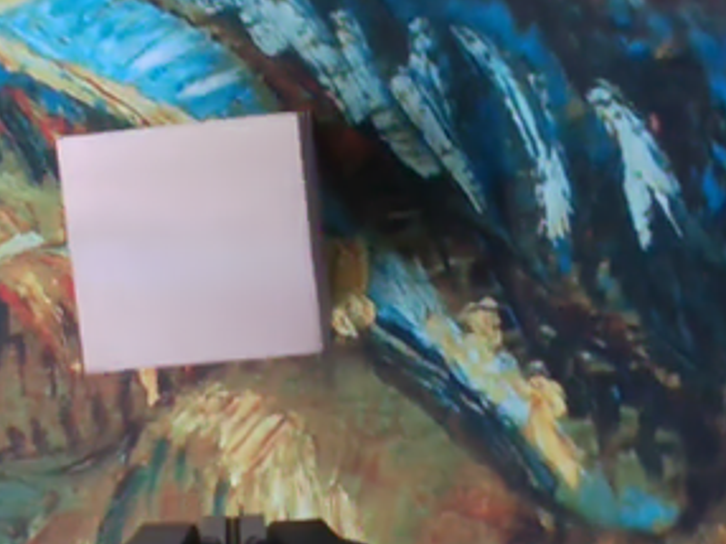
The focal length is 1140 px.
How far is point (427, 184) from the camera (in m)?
0.323
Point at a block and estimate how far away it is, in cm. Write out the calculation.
Position in the image: (191, 245)
Opposite edges: (70, 257), (317, 231)
Size in the image = √((317 − 70)² + (257 − 231)²) = 248 px
True size ≈ 6.1 cm
Distance = focal length × true size ÷ size in the image = 1140 × 6.1 ÷ 248 = 28.0 cm
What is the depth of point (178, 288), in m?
0.276
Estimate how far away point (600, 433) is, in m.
0.325
